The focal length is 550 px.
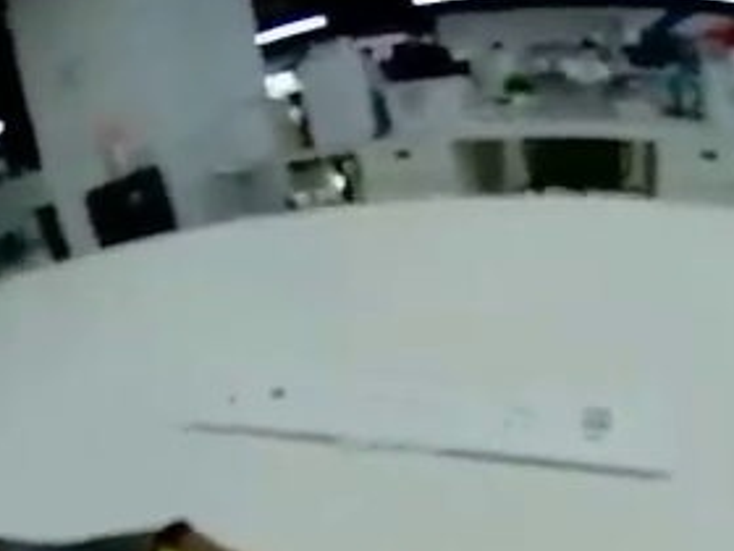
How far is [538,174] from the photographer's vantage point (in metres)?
3.015

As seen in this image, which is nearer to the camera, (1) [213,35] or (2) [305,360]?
(2) [305,360]

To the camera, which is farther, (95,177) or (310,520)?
(95,177)

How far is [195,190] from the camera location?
2.700 metres

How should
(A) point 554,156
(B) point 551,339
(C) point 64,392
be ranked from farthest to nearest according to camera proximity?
1. (A) point 554,156
2. (C) point 64,392
3. (B) point 551,339

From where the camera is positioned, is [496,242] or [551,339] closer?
[551,339]

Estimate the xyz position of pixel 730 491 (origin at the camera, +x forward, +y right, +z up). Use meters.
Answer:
(0.201, 0.170, -0.087)

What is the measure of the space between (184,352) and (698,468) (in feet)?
1.353

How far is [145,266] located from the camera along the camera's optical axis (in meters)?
0.906

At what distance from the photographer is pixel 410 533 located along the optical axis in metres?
0.218

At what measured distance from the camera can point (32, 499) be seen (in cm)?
29.9

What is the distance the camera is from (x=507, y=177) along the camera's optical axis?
275.4 centimetres

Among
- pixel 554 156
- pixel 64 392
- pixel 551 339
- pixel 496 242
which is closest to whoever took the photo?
pixel 551 339

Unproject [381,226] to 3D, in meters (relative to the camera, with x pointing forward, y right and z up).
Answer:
(0.778, 0.020, 0.069)

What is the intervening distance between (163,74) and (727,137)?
2490 mm

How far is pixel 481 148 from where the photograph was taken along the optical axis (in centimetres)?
243.8

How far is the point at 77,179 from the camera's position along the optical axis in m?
2.740

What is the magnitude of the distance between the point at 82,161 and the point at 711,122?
2.939 meters

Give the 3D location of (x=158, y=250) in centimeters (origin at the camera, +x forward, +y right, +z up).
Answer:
(100.5, -39.1, 6.6)

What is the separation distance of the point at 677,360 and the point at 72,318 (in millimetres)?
742

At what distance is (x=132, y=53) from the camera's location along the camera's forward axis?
2413 mm

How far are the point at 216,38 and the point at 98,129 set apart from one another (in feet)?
2.713

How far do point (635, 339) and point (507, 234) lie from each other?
0.306 metres
